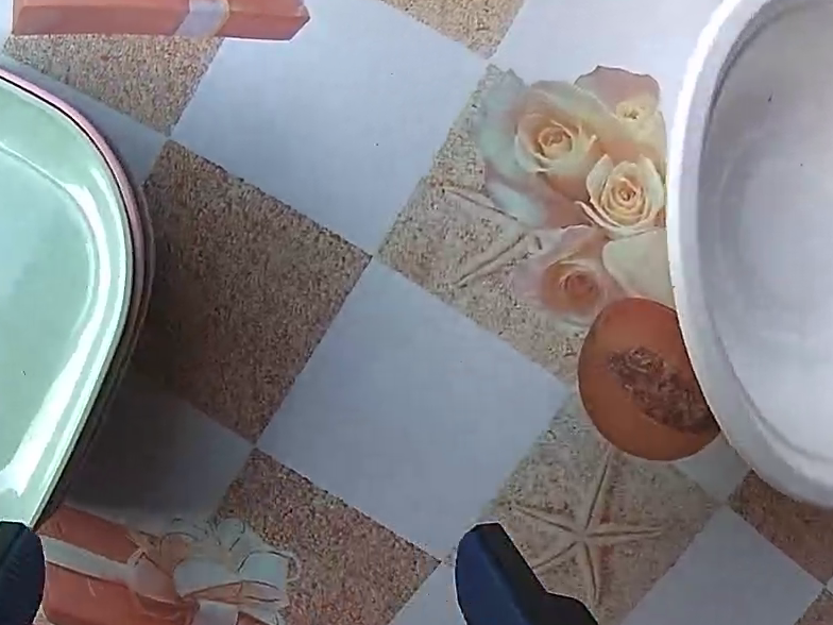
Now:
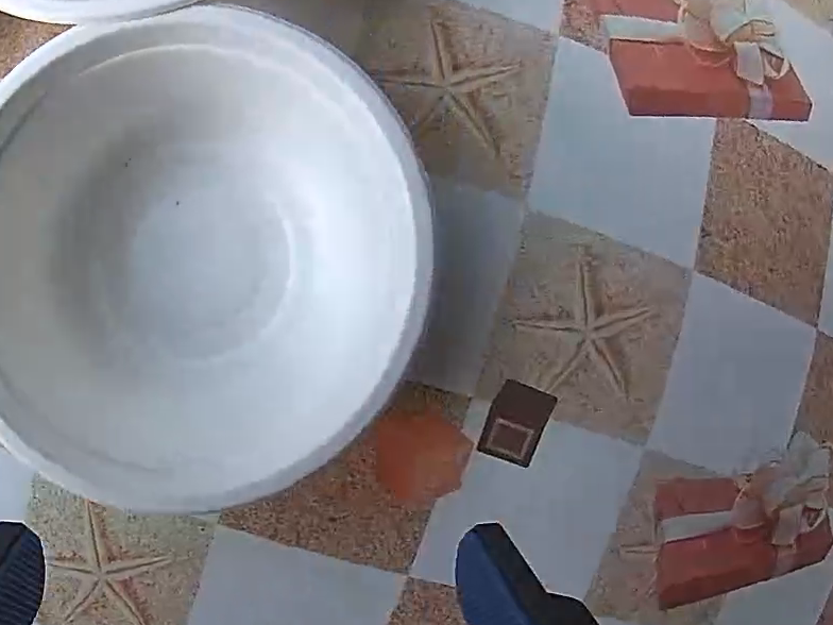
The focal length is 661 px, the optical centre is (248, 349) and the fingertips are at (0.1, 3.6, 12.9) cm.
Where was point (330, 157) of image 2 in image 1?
out of view
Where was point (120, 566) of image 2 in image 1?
[610, 529]
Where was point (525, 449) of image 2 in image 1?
out of view
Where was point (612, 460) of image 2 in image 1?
out of view
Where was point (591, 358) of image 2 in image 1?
out of view
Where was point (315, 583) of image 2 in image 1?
[763, 578]
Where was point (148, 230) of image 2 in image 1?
[763, 179]
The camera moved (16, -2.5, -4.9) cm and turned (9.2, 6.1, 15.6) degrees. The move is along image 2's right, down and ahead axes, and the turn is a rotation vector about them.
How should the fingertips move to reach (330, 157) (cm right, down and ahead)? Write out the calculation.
In image 1: out of view, so can't triangulate
Depth ≈ 18.7 cm
Right of the camera ≈ 2.4 cm
Down from the camera ≈ -5.6 cm
Offset = (right, down, depth) − fingertips = (2.4, -5.6, 18.7) − (0.1, 3.6, 12.9) = (2.3, -9.2, 5.8) cm
Between the fingers? no
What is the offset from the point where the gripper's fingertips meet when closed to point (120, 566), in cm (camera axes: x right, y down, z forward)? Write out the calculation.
In image 1: (610, 529)
Lens distortion: too large to triangulate
Depth ≈ 23.5 cm
Right of the camera ≈ -4.8 cm
Down from the camera ≈ 8.1 cm
Offset = (right, down, depth) − fingertips = (-4.8, 8.1, 23.5) − (0.1, 3.6, 12.9) = (-4.9, 4.5, 10.6) cm
Between the fingers? no
